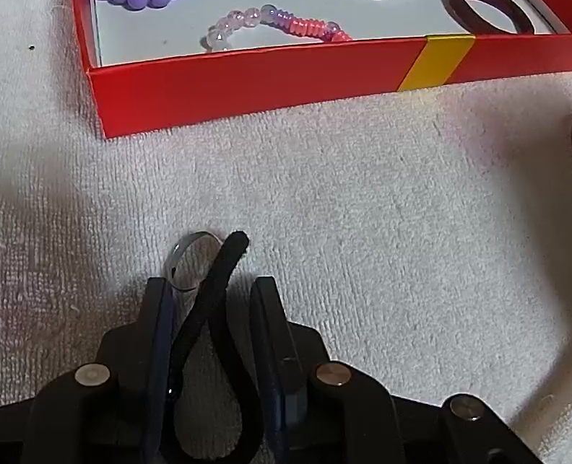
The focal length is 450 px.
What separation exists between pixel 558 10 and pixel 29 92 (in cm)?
28.7

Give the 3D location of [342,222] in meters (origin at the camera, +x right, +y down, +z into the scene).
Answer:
(0.018, -0.003, 0.139)

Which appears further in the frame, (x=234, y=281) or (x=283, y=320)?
(x=234, y=281)

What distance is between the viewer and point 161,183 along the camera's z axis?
13.4 centimetres

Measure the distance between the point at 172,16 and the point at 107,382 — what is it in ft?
0.484

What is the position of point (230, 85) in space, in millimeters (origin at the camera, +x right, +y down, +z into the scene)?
(-16, -45, 132)

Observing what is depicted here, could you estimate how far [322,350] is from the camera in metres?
0.093

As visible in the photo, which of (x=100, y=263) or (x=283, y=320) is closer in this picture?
(x=283, y=320)

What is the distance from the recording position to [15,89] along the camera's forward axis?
14.2cm

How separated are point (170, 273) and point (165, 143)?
0.147ft

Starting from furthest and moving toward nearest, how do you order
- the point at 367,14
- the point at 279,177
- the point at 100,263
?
the point at 367,14
the point at 279,177
the point at 100,263

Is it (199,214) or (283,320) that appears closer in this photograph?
(283,320)

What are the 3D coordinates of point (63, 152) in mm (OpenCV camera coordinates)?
(-74, -26, 133)

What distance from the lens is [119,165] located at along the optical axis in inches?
5.28

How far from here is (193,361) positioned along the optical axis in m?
0.114

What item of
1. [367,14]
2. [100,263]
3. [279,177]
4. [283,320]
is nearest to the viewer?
[283,320]

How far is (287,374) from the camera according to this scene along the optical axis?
81 mm

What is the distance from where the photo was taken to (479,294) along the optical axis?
136 mm

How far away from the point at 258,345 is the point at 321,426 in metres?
0.027

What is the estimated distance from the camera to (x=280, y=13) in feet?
0.543

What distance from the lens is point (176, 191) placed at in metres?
0.134

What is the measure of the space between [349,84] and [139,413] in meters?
0.124

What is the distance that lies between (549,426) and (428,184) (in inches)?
3.80
